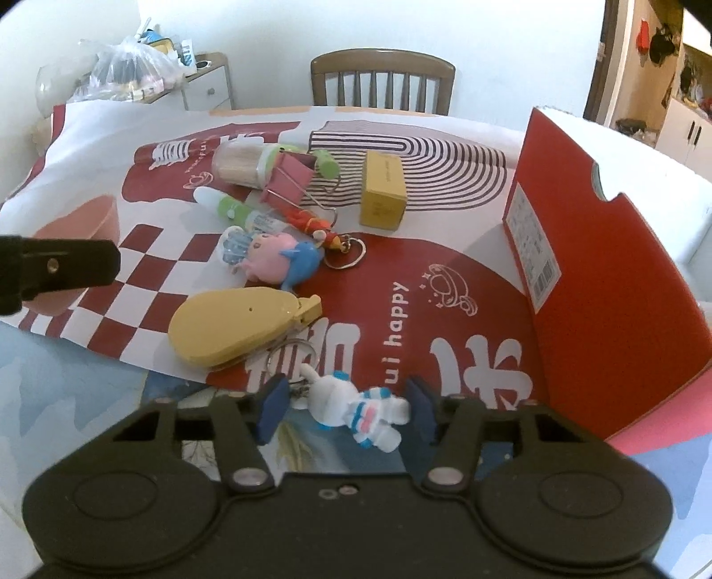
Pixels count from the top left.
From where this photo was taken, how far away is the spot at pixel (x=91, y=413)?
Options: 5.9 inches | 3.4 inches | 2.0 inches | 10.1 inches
5.9 inches
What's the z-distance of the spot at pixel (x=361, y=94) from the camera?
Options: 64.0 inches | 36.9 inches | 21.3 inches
36.9 inches
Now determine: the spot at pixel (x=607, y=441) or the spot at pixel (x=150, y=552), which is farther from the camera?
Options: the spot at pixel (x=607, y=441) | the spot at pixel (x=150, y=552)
the spot at pixel (x=607, y=441)
